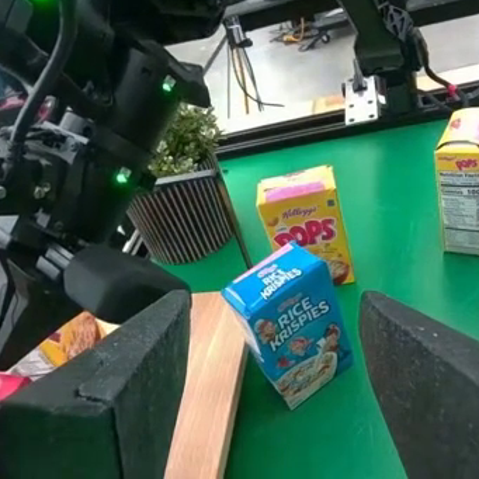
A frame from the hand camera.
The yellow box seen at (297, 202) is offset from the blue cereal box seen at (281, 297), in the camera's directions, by 2.4 cm to the right, 7.2 cm up and 9.2 cm forward.
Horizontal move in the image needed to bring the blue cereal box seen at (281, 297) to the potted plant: left.
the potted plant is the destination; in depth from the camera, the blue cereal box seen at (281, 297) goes farther
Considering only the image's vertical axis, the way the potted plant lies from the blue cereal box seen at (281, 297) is up.
